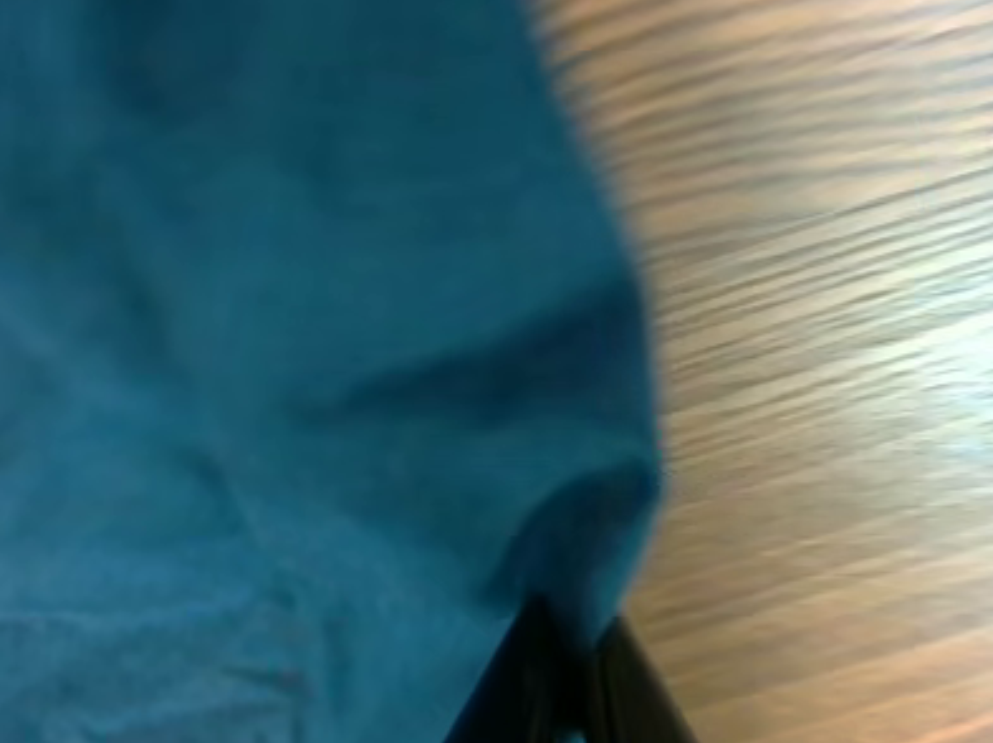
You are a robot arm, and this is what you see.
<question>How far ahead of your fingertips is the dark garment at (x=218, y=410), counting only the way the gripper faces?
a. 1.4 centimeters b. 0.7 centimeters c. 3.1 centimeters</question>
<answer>c</answer>
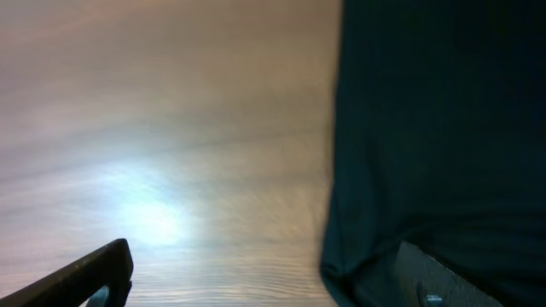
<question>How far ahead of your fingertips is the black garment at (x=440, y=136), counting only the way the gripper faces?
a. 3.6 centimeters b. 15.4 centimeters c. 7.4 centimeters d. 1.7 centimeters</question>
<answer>b</answer>
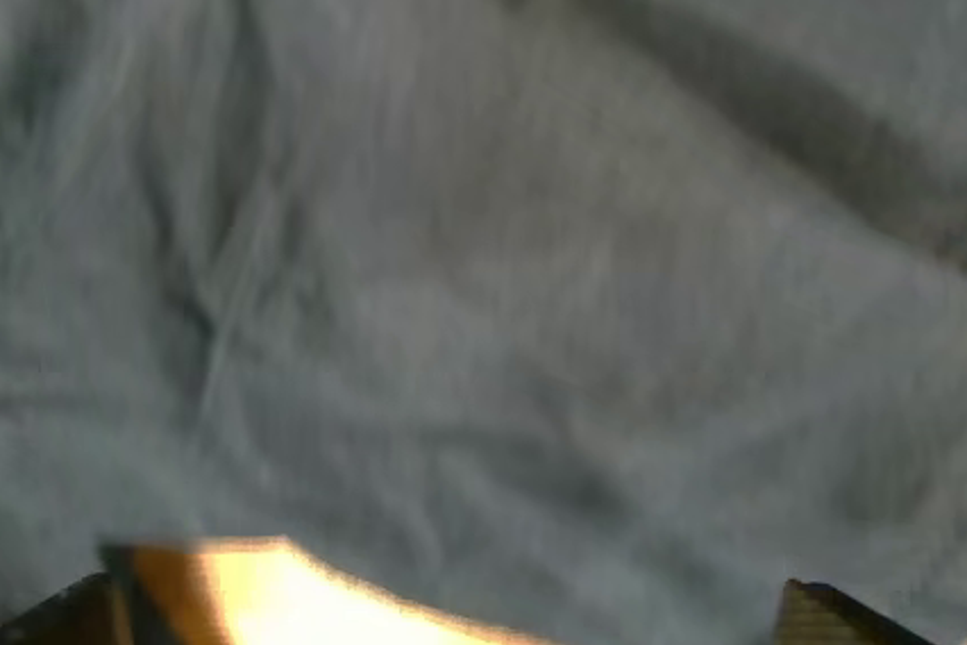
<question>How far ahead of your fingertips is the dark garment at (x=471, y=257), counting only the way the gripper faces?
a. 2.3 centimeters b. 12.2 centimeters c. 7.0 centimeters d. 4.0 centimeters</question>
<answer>c</answer>
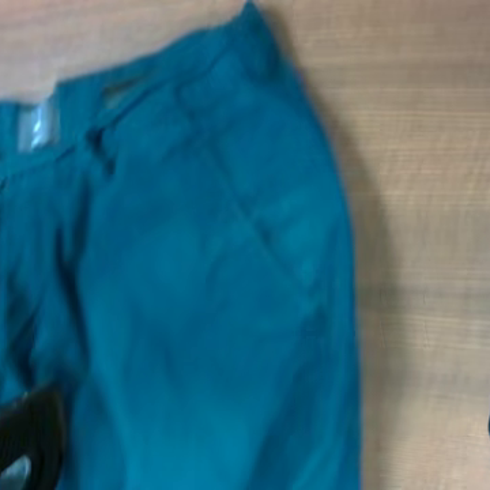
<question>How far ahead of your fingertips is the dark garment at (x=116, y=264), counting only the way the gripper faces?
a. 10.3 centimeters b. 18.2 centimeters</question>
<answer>b</answer>
